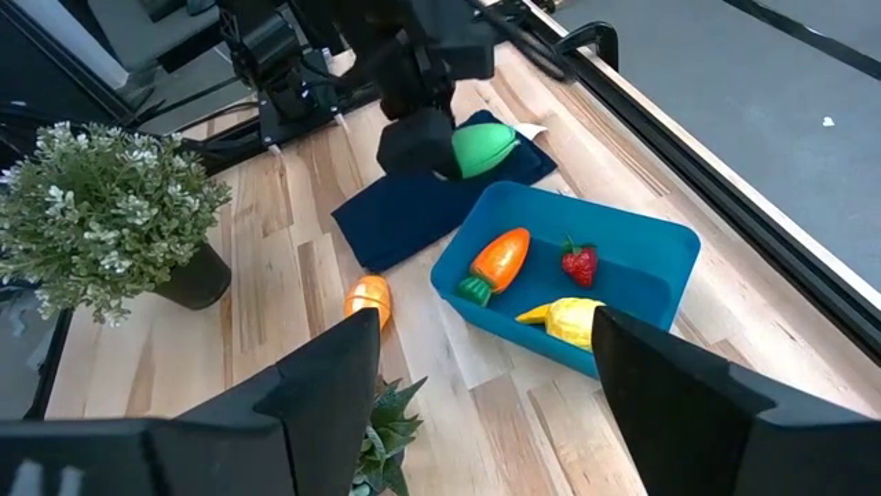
If a hand at the photo's centre reaches for the small strawberry @ (580,255), does it go right or left? -> Right
Is the claim 'the small strawberry @ (580,255) is not on the right side of the photo' correct? -> No
